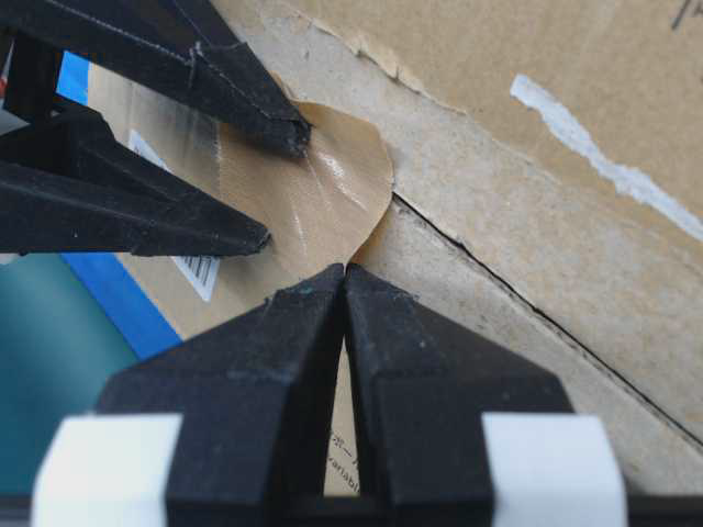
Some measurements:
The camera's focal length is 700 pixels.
Operator: distance camera pixel x=142, y=54
Robot: 0.131m
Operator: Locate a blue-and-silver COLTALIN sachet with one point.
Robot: I can't find the blue-and-silver COLTALIN sachet in this picture.
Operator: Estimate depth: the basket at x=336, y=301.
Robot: The camera can't see the basket from here.
Operator: What depth would a depth sensor at the camera report for the tape at x=320, y=198?
Robot: 0.160m
Operator: I'm trying to figure out if pixel x=393, y=150 or pixel x=421, y=352 is closer to the camera. Which?
Robot: Pixel x=421, y=352
